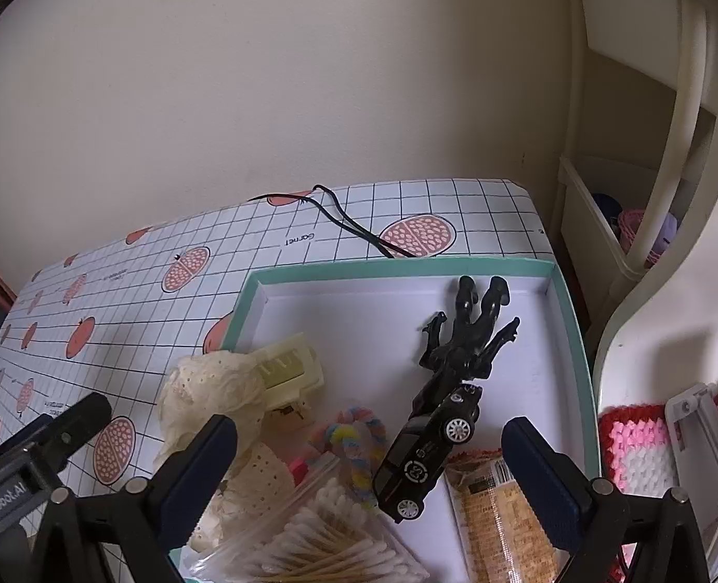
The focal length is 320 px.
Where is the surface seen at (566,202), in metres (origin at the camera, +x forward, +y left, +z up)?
(0.345, -0.269, 0.123)

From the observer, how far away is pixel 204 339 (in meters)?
0.256

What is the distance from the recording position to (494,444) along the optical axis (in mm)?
153

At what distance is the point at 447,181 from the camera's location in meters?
0.331

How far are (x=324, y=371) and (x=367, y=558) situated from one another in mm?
125

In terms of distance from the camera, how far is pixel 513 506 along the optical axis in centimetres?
10.9

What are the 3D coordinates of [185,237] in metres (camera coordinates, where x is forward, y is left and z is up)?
(0.382, 0.232, 0.078)

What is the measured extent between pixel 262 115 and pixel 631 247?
43.8cm

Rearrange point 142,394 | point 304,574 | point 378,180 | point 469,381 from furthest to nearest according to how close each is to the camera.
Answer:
point 378,180
point 142,394
point 469,381
point 304,574

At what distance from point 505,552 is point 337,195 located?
0.352 metres

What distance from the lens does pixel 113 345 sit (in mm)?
282

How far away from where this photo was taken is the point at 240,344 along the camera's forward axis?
224 mm

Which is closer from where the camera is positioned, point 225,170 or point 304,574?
point 304,574

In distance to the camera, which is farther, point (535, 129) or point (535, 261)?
point (535, 129)

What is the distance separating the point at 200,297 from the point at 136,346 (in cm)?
9.0

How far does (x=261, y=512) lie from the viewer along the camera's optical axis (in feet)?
0.385

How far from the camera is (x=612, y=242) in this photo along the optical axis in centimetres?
21.9
